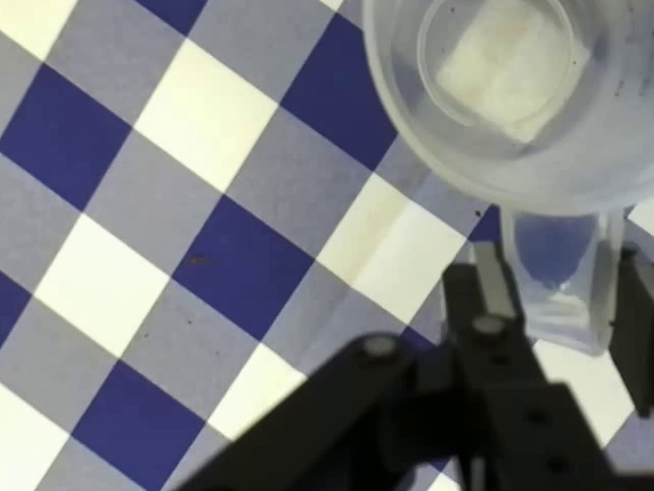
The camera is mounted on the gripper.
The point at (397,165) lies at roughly 28.1 centimetres from the camera.
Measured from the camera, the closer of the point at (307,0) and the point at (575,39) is the point at (575,39).
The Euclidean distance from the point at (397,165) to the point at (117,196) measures 11.3 centimetres.
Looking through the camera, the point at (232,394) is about 31.0 centimetres away.
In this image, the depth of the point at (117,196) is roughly 30.7 centimetres.
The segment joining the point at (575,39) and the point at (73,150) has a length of 19.7 centimetres.
